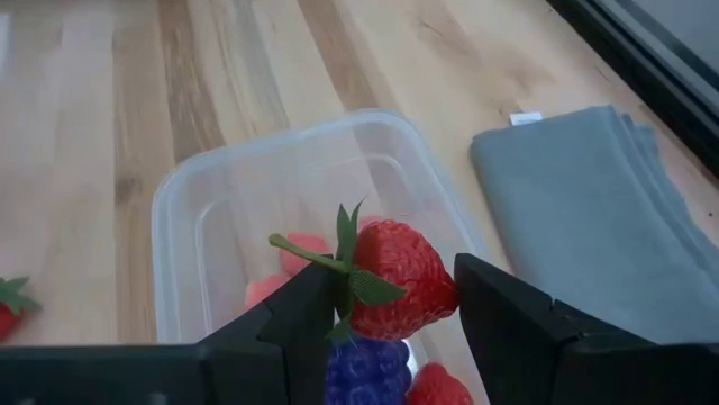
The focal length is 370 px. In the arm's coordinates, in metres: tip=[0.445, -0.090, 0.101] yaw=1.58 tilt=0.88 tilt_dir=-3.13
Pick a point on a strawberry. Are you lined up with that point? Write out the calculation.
Strawberry: at (393, 282)
Where the gripper would land if it went straight down: (397, 266)
Error right in the image ≈ -0.002 m
Error up in the image ≈ -0.008 m
Image right, in the arm's axes = (cos(yaw), sin(yaw)) = (cos(1.58), sin(1.58)) = (-0.009, 1.000)
Image up, in the arm's axes = (-sin(yaw), cos(yaw)) = (-1.000, -0.009)
Move = error right * image right + error up * image up = -0.002 * (-0.009, 1.000) + (-0.008) * (-1.000, -0.009) = (0.008, -0.002) m
Target = tip + move = (0.445, -0.090) + (0.008, -0.002) = (0.453, -0.092) m
Distance to move = sqrt(0.008^2 + (-0.002)^2) = 0.008 m
Lined up (within 0.02 m)? 0.008 < 0.02, so yes
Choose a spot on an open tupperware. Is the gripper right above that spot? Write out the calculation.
Open tupperware: at (215, 226)
Where the gripper would land if it went straight down: (397, 266)
Error right in the image ≈ -0.107 m
Error up in the image ≈ 0.069 m
Image right, in the arm's axes = (cos(yaw), sin(yaw)) = (cos(1.58), sin(1.58)) = (-0.009, 1.000)
Image up, in the arm's axes = (-sin(yaw), cos(yaw)) = (-1.000, -0.009)
Move = error right * image right + error up * image up = -0.107 * (-0.009, 1.000) + 0.069 * (-1.000, -0.009) = (-0.068, -0.108) m
Target = tip + move = (0.445, -0.090) + (-0.068, -0.108) = (0.377, -0.198) m
Distance to move = sqrt((-0.068)^2 + (-0.108)^2) = 0.128 m
Lined up (within 0.02 m)? 0.128 >= 0.02, so no
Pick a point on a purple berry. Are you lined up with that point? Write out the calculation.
Purple berry: at (370, 377)
Where the gripper would land if it went straight down: (397, 266)
Error right in the image ≈ -0.007 m
Error up in the image ≈ -0.026 m
Image right, in the arm's axes = (cos(yaw), sin(yaw)) = (cos(1.58), sin(1.58)) = (-0.009, 1.000)
Image up, in the arm's axes = (-sin(yaw), cos(yaw)) = (-1.000, -0.009)
Move = error right * image right + error up * image up = -0.007 * (-0.009, 1.000) + (-0.026) * (-1.000, -0.009) = (0.026, -0.007) m
Target = tip + move = (0.445, -0.090) + (0.026, -0.007) = (0.471, -0.097) m
Distance to move = sqrt(0.026^2 + (-0.007)^2) = 0.027 m
Lined up (within 0.02 m)? 0.027 >= 0.02, so no
